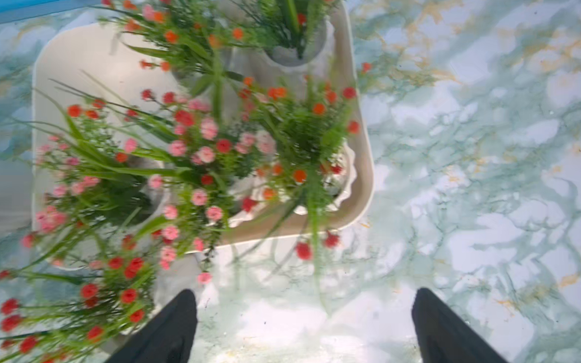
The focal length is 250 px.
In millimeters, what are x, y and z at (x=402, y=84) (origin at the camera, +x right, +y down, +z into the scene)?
(151, -123, 322)

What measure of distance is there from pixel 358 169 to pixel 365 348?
0.202 metres

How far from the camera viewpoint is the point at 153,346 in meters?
0.083

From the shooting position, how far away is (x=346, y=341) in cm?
30.9

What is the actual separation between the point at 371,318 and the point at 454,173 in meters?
0.196

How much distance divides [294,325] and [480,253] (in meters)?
0.239

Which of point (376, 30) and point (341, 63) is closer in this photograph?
point (341, 63)

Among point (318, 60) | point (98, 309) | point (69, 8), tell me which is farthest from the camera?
point (69, 8)

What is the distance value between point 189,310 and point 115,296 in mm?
153

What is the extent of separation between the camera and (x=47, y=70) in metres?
0.297

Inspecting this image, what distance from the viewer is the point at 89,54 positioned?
322 millimetres

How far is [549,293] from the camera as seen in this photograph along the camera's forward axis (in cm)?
29.0

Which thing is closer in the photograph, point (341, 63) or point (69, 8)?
point (341, 63)

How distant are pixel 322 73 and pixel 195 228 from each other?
7.78 inches

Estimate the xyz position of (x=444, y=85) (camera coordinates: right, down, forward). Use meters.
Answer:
(0.205, -0.120, 0.317)

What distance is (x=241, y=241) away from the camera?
25.1cm

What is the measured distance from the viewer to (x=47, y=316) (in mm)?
190

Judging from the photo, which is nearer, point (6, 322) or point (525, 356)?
point (6, 322)

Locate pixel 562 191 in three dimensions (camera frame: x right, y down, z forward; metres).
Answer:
(0.334, 0.011, 0.295)

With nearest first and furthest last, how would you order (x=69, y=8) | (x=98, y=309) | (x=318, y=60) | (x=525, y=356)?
(x=98, y=309), (x=318, y=60), (x=525, y=356), (x=69, y=8)

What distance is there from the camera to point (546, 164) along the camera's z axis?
0.980 feet

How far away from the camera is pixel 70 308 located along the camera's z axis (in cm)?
20.4

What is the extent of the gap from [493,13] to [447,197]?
24.9 cm
